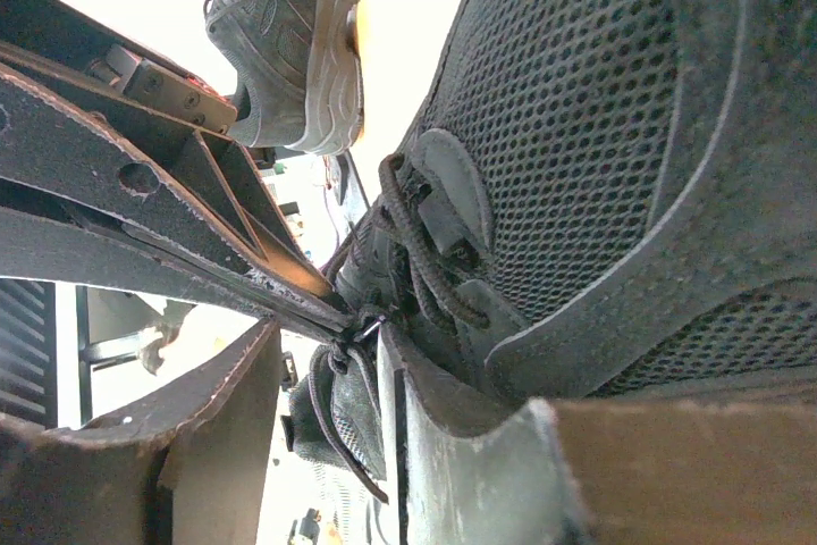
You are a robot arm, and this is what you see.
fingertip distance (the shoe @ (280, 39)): 27.3cm
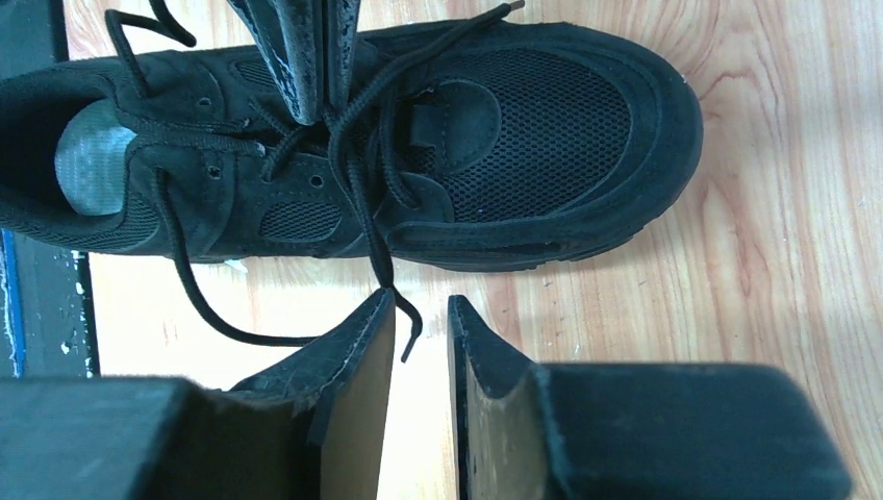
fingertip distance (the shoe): 5.6cm
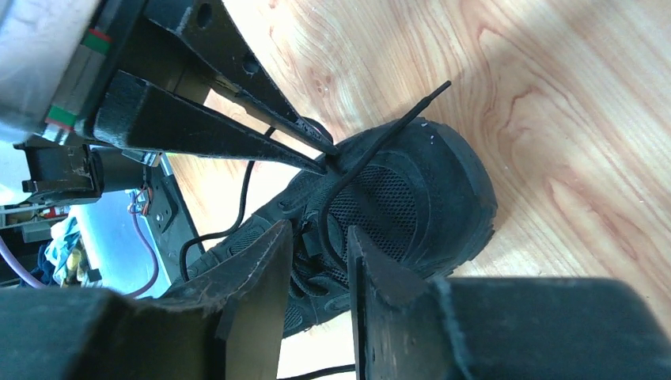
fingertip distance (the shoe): 4.5cm
